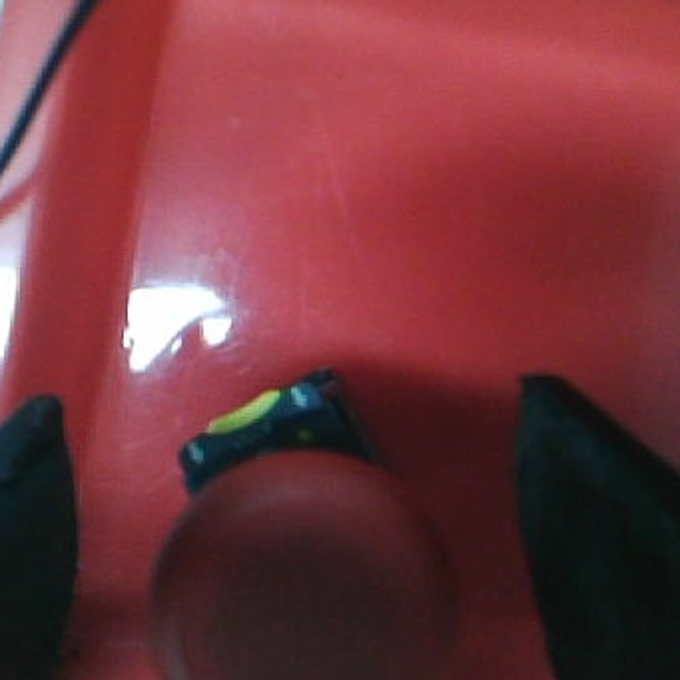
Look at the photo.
By how much should the gripper move forward to bring its tips level with the red plastic tray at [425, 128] (cm)? Round it. Reply in plain English.
=> Moving straight along its axis, the tool tip reaches the level of the red plastic tray after 9cm.
In the robot's wrist image, does the tool tip move up or down to aim at the red plastic tray? Reply in plain English.
=> Judging by the wrist camera, the tool tip reaches alignment with the red plastic tray by moving up.
